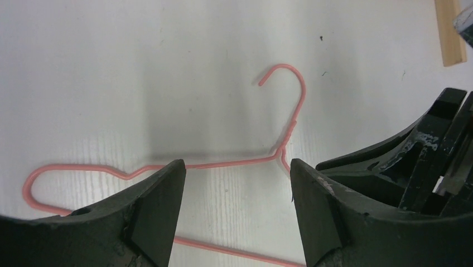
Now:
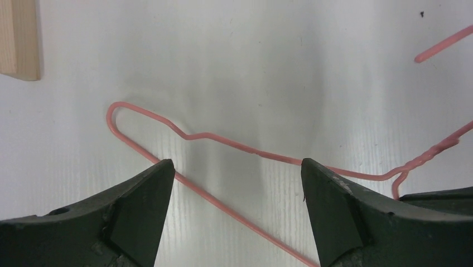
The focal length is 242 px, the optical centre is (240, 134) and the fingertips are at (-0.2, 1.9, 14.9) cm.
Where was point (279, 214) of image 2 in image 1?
[212, 222]
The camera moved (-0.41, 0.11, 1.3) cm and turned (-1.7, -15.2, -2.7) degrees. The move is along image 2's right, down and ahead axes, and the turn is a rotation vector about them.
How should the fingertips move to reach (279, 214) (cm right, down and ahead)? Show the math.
In image 1: (212, 222)
Lens distortion: small
Without the rotation = (212, 222) rotated by (1.7, 15.2, 2.7) degrees = (273, 214)
Parallax in x = 273 - 279 = -6 px, too small to triangulate
Depth ≈ 21.5 cm
Right of the camera = (x - centre x) * depth / focal length = (279 - 240) * 21.5 / 242 = 3.5 cm
Down from the camera = (y - centre y) * depth / focal length = (214 - 134) * 21.5 / 242 = 7.1 cm
Offset = (right, down, depth) - fingertips = (3.5, 7.1, 21.5) - (-0.2, 1.9, 14.9) = (3.7, 5.2, 6.6) cm
Between the fingers? no
